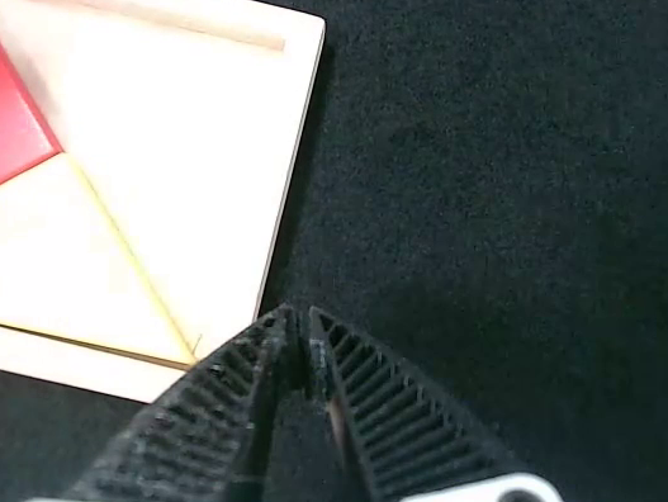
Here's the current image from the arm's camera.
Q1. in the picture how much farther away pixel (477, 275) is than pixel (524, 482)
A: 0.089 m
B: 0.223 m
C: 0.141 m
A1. A: 0.089 m

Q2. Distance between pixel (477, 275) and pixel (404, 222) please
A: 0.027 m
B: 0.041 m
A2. A: 0.027 m

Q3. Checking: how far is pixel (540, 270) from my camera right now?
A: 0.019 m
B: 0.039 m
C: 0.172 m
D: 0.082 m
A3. C: 0.172 m

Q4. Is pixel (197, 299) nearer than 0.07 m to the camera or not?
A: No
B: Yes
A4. A: No

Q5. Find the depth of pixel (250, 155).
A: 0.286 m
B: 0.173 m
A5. B: 0.173 m

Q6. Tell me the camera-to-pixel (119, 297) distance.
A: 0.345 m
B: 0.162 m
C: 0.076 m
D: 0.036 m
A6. B: 0.162 m

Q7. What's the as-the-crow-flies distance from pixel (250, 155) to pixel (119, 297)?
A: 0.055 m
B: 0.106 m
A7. A: 0.055 m

